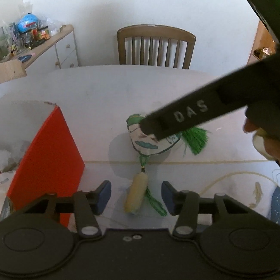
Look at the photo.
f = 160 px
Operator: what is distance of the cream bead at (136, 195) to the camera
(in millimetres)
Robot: ~160 mm
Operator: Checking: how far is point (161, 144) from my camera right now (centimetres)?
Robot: ~19.4 cm
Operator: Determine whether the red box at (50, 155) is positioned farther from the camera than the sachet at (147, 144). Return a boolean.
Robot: false
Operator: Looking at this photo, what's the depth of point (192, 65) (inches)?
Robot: ~38.1 in
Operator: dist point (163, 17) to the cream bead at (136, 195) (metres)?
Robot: ~0.960 m
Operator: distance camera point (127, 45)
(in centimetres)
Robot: ~78.1 cm
